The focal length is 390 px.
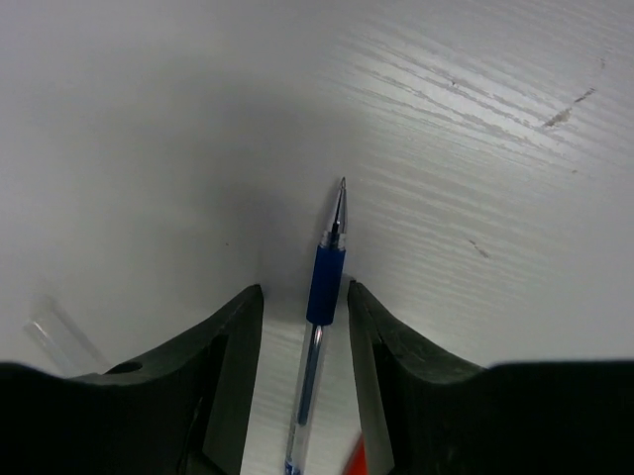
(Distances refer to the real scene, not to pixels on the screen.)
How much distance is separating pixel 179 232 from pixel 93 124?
0.159 ft

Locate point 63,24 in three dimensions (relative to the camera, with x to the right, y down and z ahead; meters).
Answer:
(-0.086, -0.073, 0.130)

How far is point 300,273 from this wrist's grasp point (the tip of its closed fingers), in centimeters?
0.7

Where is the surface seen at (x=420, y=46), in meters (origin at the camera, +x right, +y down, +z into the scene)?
(0.033, -0.064, 0.128)

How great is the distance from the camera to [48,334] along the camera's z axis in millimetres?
164

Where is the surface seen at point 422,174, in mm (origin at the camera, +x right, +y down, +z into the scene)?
(37, -23, 139)

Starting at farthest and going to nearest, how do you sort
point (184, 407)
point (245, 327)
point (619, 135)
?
1. point (619, 135)
2. point (245, 327)
3. point (184, 407)

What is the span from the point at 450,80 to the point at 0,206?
17.3 cm

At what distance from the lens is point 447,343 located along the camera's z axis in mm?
158

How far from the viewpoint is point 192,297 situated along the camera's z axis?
0.514 feet

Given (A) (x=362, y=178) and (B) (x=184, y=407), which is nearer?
(B) (x=184, y=407)

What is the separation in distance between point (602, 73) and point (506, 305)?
3.40 inches

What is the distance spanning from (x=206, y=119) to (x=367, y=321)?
0.292 ft

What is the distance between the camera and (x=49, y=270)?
0.512 feet

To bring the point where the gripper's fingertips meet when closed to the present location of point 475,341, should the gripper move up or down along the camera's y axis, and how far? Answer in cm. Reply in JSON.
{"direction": "down", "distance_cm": 2.2}

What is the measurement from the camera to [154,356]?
8.1 cm

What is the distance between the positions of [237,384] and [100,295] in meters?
0.090

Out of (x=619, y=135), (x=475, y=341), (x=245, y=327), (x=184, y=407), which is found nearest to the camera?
(x=184, y=407)

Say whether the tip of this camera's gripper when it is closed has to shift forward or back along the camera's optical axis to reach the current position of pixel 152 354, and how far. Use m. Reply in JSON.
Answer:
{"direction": "back", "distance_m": 0.067}

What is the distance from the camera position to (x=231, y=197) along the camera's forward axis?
0.474 feet

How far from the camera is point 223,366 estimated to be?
86 millimetres

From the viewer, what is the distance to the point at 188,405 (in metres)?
0.067

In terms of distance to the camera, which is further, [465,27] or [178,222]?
[178,222]

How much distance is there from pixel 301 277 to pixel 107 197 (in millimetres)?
79

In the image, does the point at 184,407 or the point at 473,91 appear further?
the point at 473,91

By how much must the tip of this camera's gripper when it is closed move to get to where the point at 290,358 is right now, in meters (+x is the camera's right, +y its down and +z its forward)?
(-0.006, 0.030, 0.013)

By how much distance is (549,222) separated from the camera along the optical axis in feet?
0.467
